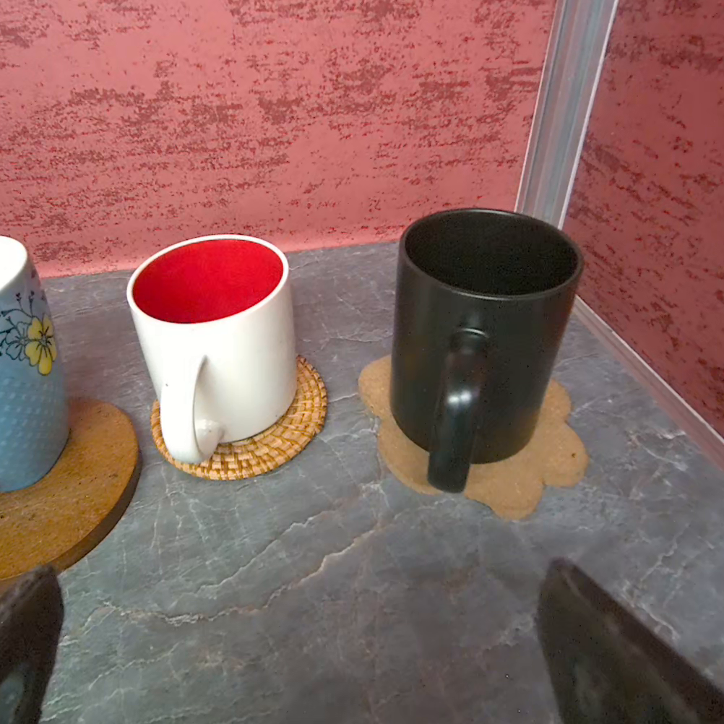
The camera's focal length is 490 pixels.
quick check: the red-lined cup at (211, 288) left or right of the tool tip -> left
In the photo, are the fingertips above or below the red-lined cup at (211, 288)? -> below
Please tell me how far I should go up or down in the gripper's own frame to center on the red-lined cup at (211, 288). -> down 2.7 centimeters
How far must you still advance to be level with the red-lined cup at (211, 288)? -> around 20.9 centimeters
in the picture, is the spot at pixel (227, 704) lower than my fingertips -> yes
